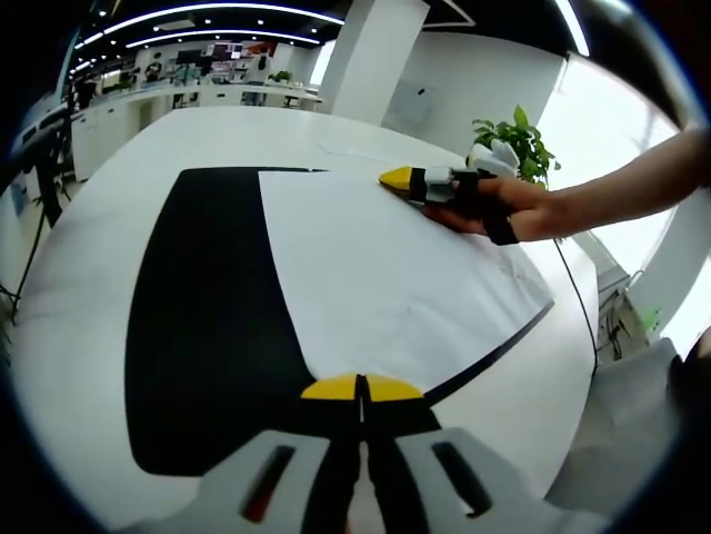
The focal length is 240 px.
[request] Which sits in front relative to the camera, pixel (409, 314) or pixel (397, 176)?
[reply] Looks like pixel (409, 314).
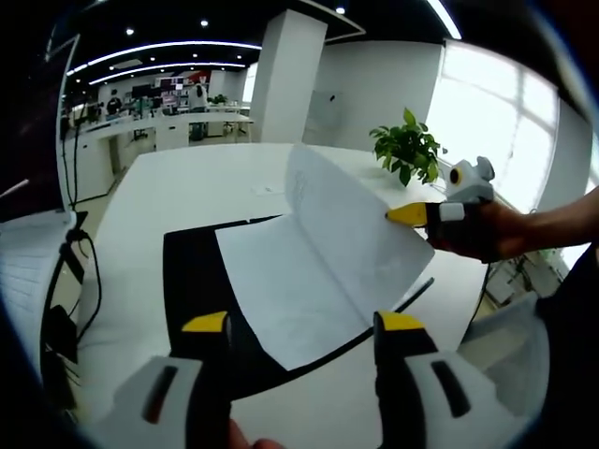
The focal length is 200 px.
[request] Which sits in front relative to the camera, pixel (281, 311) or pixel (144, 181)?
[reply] Looks like pixel (281, 311).
